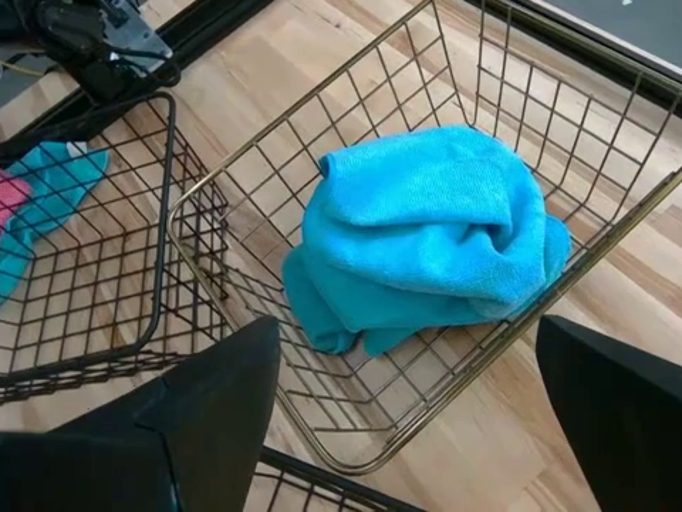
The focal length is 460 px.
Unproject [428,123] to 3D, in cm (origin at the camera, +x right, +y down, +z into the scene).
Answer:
(8.6, -13.1, 44.9)

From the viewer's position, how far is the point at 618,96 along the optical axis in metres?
0.398

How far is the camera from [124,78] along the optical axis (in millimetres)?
567

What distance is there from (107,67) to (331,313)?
426 mm

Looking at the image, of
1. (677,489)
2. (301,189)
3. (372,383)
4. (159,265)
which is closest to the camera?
(677,489)

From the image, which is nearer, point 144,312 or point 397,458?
point 397,458

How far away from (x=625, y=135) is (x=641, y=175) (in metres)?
0.042

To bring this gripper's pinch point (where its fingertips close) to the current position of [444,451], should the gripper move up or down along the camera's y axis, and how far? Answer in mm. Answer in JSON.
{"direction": "down", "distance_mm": 120}

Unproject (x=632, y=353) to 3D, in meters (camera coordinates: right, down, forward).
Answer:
(0.053, 0.018, 0.080)

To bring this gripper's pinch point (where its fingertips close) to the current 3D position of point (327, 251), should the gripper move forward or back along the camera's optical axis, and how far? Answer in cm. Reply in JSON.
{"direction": "forward", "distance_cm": 19.8}

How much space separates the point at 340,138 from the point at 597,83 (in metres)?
0.247

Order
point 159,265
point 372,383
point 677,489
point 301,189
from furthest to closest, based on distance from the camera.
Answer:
point 301,189, point 372,383, point 159,265, point 677,489

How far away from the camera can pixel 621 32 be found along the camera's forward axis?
42.1 cm

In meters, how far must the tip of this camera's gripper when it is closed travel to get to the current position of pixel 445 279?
0.177

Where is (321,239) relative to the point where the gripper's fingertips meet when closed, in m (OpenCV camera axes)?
(-0.029, -0.030, 0.200)

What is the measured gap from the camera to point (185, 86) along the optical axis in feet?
1.919

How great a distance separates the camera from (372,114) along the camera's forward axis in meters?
0.475

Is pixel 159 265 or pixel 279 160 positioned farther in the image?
pixel 279 160

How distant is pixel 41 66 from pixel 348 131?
1.716 feet

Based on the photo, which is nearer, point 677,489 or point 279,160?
point 677,489

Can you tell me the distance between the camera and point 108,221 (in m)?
0.520

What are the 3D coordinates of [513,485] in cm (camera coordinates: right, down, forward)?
(11.5, 15.3, 29.9)

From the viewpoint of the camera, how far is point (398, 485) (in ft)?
1.053

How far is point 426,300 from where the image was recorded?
30.7 centimetres

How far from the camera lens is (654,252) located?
332mm

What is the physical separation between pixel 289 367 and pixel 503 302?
188 millimetres

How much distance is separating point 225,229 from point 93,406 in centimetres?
20.0
